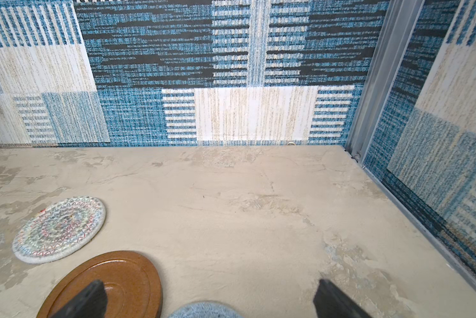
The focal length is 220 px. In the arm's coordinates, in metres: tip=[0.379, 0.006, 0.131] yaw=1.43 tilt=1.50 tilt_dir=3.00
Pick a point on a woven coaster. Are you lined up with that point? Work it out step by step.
Woven coaster: at (66, 224)
Spot straight below the gripper: below the picture
Error right in the picture ≈ -0.193 m
Error up in the picture ≈ 0.159 m
Picture right, in the arm's axes = (cos(yaw), sin(yaw)) = (cos(1.43), sin(1.43)) = (0.140, 0.990)
Picture up, in the arm's axes = (-sin(yaw), cos(yaw)) = (-0.990, 0.140)
Move = error right × picture right + error up × picture up = -0.193 × (0.140, 0.990) + 0.159 × (-0.990, 0.140) = (-0.184, -0.169) m
New position = tip + move = (0.379, 0.006) + (-0.184, -0.169) = (0.195, -0.163) m
Length of the move = √((-0.184)² + (-0.169)²) = 0.250 m
Lined up (within 0.02 m)? 0.250 ≥ 0.02, so no
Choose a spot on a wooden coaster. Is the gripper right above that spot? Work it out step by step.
Wooden coaster: at (128, 274)
Spot straight below the gripper: below the picture
Error right in the picture ≈ -0.087 m
Error up in the picture ≈ 0.087 m
Picture right, in the arm's axes = (cos(yaw), sin(yaw)) = (cos(1.43), sin(1.43)) = (0.140, 0.990)
Picture up, in the arm's axes = (-sin(yaw), cos(yaw)) = (-0.990, 0.140)
Move = error right × picture right + error up × picture up = -0.087 × (0.140, 0.990) + 0.087 × (-0.990, 0.140) = (-0.098, -0.074) m
New position = tip + move = (0.379, 0.006) + (-0.098, -0.074) = (0.281, -0.068) m
Length of the move = √((-0.098)² + (-0.074)²) = 0.123 m
Lined up (within 0.02 m)? 0.123 ≥ 0.02, so no
